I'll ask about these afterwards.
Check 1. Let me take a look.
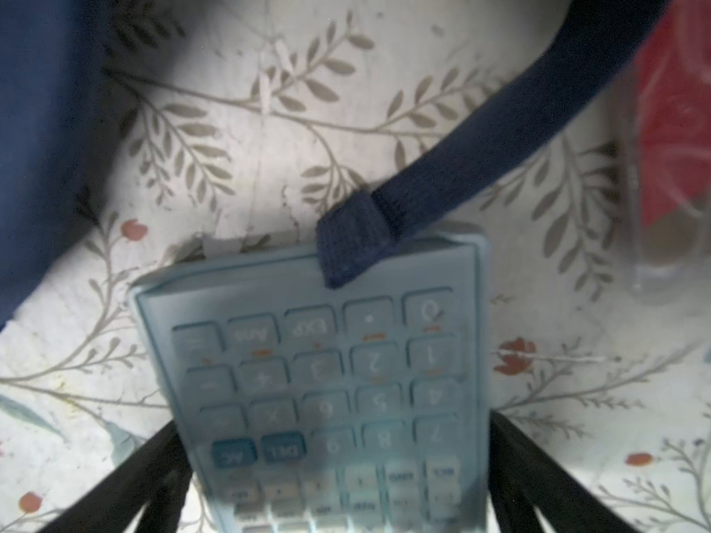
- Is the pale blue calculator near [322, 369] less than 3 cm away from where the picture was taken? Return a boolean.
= False
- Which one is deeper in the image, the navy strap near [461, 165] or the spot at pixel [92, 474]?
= spot at pixel [92, 474]
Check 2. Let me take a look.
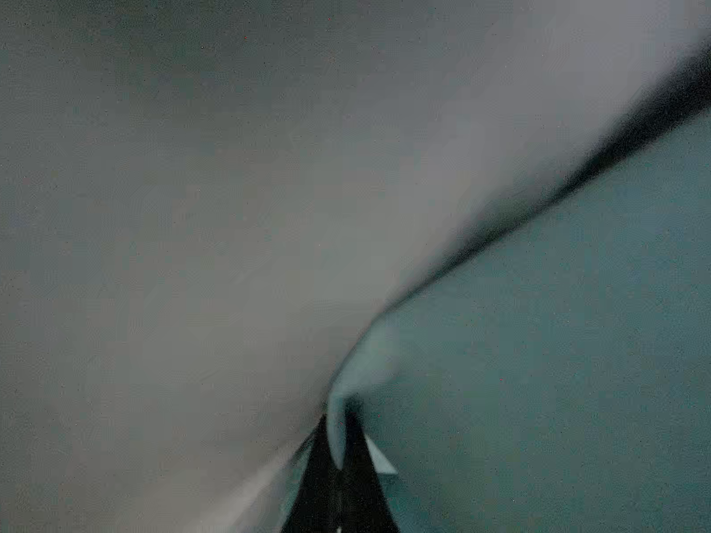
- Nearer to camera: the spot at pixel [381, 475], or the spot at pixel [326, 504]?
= spot at pixel [326, 504]
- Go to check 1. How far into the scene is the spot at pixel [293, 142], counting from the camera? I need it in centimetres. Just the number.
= 6.9
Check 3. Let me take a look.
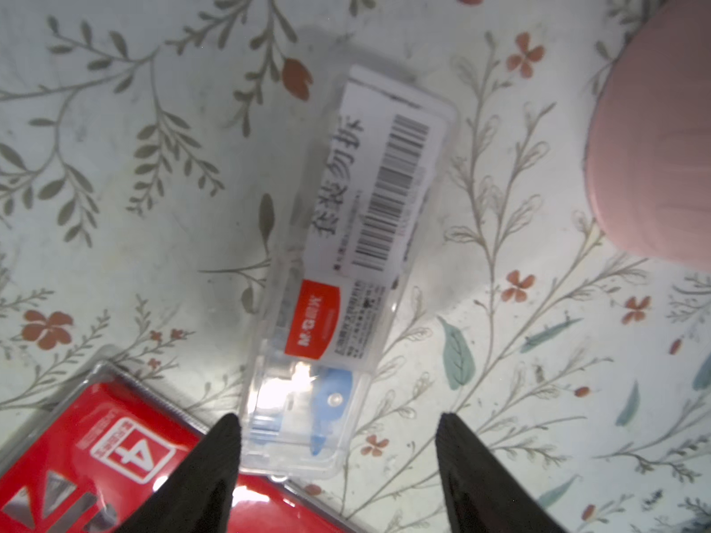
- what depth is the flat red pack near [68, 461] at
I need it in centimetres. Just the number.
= 10.1
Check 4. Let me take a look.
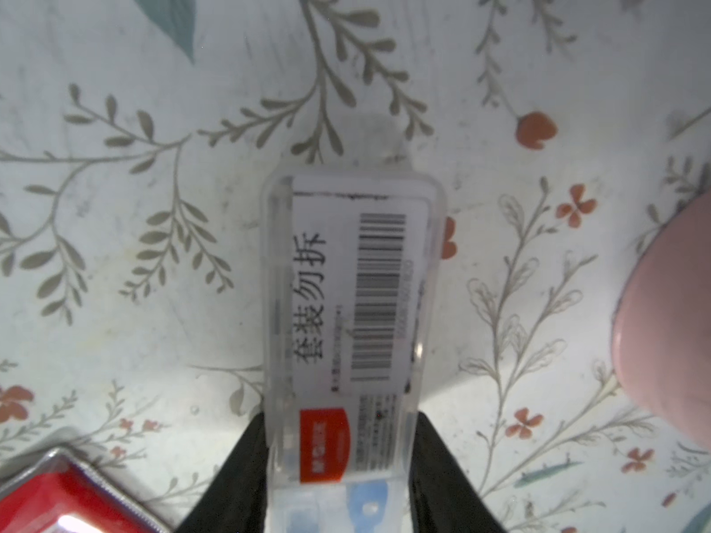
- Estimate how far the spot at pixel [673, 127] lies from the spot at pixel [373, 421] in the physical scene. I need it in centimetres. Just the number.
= 11.8
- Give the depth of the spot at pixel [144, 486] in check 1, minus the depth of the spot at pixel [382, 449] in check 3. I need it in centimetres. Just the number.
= -6.7
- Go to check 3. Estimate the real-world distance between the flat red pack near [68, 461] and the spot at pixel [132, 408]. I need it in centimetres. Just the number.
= 2.8
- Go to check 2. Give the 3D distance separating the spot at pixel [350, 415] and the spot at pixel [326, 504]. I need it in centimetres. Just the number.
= 3.0
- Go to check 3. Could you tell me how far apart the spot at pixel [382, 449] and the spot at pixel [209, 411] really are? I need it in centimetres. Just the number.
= 7.5
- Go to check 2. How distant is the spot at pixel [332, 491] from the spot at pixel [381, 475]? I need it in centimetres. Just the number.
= 4.6
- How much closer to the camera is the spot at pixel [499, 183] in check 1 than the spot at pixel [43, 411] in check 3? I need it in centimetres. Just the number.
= 2.7
